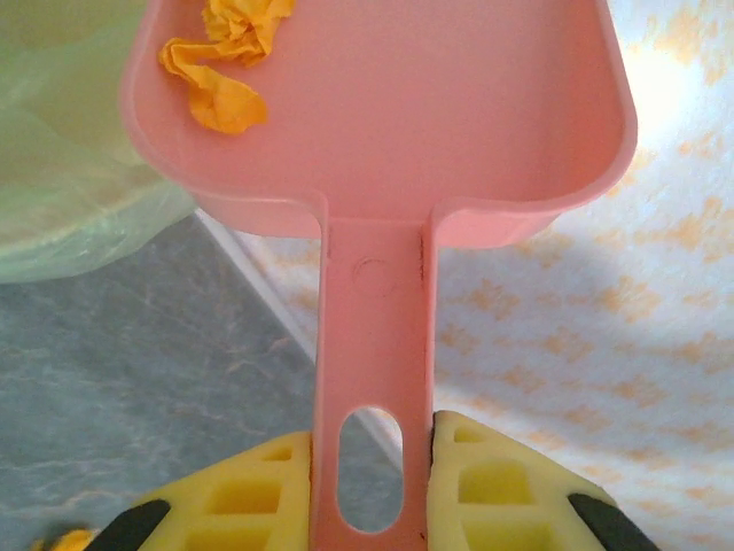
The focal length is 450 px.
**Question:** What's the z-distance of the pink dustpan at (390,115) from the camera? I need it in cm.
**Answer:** It's about 14.5cm away.

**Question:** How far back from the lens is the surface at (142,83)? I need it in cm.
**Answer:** About 11.4cm.

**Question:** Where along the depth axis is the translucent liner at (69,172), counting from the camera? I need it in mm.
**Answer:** It's 142mm away.

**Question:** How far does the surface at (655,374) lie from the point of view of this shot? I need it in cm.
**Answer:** Estimated at 45.0cm.

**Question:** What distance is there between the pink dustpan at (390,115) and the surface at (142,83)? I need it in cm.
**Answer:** About 7.2cm apart.

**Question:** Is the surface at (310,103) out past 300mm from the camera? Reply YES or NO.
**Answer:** NO.

